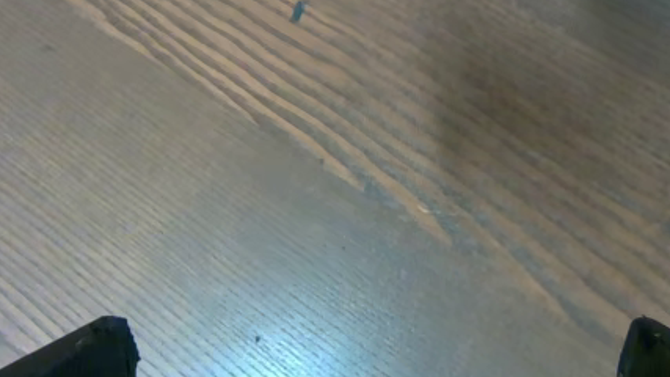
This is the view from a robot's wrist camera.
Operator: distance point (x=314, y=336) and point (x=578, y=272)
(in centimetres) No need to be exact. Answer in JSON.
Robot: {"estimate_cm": 15}
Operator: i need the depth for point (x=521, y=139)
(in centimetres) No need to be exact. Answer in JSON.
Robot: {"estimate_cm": 29}
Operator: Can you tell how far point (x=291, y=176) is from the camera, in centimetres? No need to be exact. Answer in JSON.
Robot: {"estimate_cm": 31}
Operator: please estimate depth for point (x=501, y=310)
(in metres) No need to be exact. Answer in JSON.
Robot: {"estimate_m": 0.28}
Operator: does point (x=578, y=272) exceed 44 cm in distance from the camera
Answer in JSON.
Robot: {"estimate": false}
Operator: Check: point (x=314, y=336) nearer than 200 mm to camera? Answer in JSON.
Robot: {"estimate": false}
